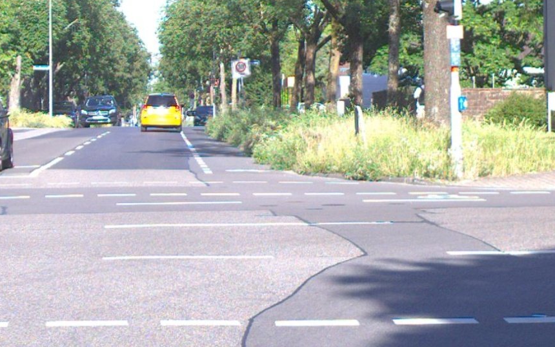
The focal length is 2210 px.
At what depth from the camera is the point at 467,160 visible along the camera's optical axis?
3298 cm

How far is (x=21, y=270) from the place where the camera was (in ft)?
57.6

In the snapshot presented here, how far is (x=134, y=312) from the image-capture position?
1394 cm

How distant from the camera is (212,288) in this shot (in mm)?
15705

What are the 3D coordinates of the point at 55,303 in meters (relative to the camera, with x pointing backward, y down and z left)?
(-14.75, 0.86, 1.48)

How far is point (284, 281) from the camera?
638 inches

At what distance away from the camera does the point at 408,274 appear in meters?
16.7

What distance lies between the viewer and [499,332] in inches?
517

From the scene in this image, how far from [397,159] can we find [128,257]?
1518 cm

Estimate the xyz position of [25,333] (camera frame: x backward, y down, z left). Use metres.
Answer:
(-13.13, 0.94, 1.50)

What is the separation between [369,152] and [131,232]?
14.1m

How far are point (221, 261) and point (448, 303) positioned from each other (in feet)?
13.4

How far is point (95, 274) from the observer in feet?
55.3

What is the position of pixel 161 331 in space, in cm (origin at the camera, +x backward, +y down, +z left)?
(-1308, 92, 68)

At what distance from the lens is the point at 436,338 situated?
42.4 ft
